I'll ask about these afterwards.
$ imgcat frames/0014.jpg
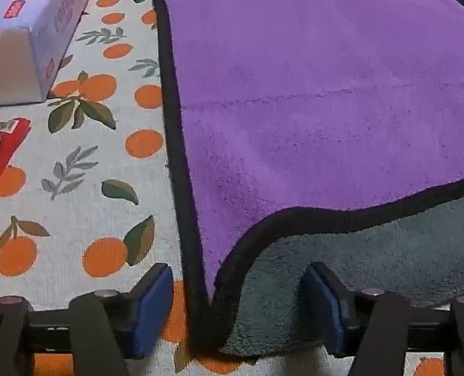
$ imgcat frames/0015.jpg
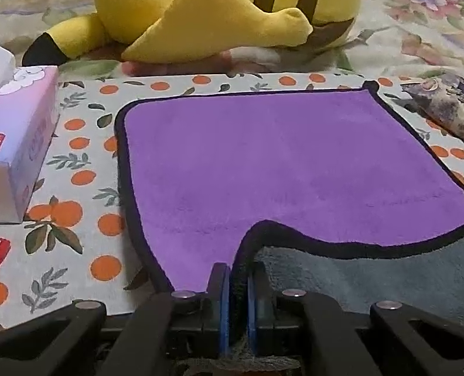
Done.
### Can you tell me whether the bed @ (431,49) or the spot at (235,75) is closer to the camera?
spot at (235,75)

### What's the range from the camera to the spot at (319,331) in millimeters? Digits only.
84

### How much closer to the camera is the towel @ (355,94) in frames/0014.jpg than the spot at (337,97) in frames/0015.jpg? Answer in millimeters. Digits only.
219

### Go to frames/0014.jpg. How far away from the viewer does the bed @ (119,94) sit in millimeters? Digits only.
252

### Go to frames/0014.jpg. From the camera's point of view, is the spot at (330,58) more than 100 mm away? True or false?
True

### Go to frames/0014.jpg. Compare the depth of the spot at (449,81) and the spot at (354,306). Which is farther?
spot at (449,81)

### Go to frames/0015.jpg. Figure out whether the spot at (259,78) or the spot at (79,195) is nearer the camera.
spot at (79,195)

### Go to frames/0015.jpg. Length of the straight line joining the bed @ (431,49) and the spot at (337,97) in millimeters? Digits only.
359

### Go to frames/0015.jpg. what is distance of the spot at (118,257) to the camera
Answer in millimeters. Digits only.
274

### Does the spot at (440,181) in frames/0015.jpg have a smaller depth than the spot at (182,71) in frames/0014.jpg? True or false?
False

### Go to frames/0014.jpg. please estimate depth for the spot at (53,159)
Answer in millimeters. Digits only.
219

